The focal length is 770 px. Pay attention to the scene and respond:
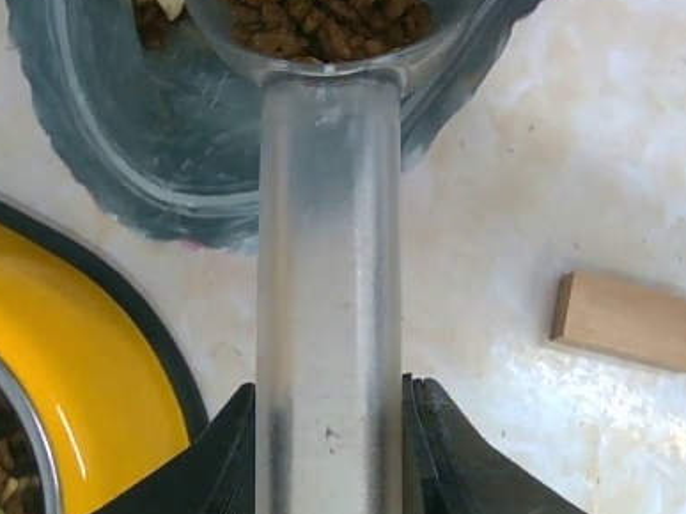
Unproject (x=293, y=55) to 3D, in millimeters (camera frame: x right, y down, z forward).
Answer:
(-9, -37, 142)

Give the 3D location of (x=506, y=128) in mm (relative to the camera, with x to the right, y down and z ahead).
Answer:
(61, -48, 292)

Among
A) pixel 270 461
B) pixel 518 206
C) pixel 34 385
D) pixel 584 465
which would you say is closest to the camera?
pixel 270 461

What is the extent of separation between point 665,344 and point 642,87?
104 millimetres

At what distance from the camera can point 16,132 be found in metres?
0.28

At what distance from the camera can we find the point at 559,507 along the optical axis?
0.09 m

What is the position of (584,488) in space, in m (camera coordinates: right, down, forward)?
(0.083, 0.079, 0.258)

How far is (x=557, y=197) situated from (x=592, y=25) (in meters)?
0.07

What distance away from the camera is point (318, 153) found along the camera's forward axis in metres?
0.13

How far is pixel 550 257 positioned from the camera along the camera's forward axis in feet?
0.92

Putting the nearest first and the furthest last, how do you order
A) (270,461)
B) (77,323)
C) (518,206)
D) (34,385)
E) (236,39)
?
1. (270,461)
2. (236,39)
3. (34,385)
4. (77,323)
5. (518,206)

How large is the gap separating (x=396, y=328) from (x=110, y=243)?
0.17 meters

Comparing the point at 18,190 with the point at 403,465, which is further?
the point at 18,190

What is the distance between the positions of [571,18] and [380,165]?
0.21 m

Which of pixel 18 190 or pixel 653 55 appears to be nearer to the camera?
pixel 18 190

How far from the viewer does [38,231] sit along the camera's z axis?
262mm

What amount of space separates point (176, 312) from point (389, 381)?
0.512 ft

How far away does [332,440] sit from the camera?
11.8 cm

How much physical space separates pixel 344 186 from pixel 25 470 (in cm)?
16.9

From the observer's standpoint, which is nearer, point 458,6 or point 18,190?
point 458,6

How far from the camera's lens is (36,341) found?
0.22 meters

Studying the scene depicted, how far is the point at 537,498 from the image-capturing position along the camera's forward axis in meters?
0.09

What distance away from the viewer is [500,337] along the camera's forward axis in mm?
270
